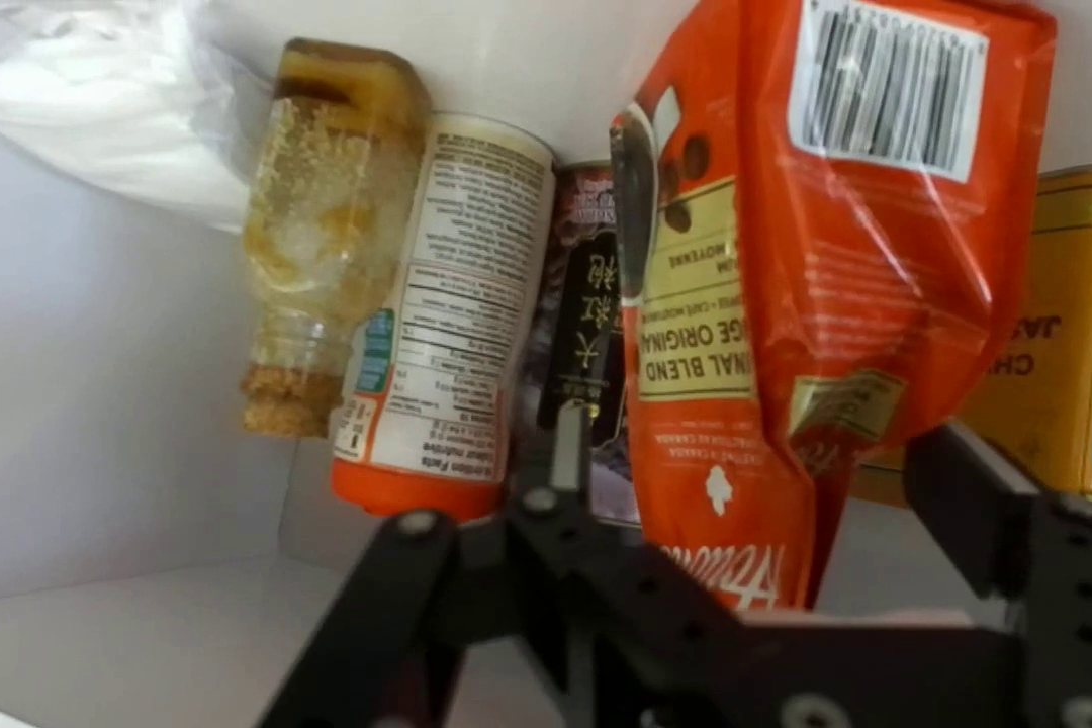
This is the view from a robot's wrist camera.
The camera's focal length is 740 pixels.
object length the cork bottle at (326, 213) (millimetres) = 120
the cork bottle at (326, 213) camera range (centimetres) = 22
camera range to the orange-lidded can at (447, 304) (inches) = 10
